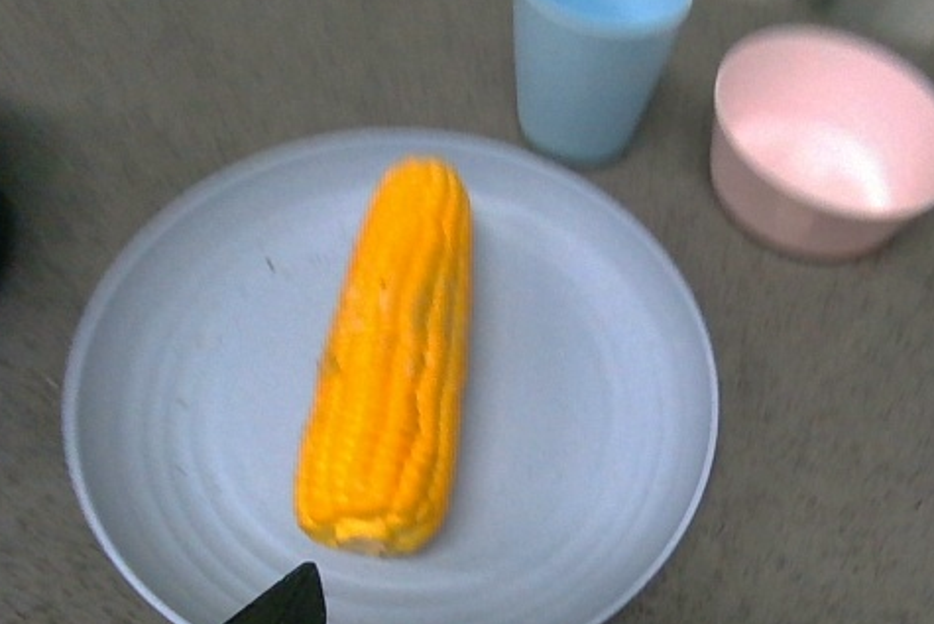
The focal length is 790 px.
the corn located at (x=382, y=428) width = 5 centimeters
